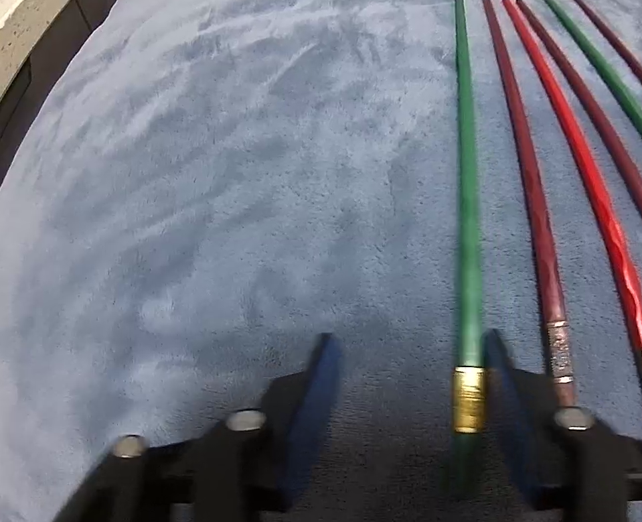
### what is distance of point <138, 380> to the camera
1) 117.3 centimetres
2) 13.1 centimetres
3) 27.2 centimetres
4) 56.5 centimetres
2

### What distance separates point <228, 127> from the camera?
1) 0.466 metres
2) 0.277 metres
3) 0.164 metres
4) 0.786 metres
3

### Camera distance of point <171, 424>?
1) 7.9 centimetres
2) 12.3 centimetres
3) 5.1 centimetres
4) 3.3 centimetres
2

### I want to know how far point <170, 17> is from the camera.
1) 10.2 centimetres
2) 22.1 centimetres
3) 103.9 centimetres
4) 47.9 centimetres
2

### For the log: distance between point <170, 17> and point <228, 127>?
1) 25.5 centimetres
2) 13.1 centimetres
2

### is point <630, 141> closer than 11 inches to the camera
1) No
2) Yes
2

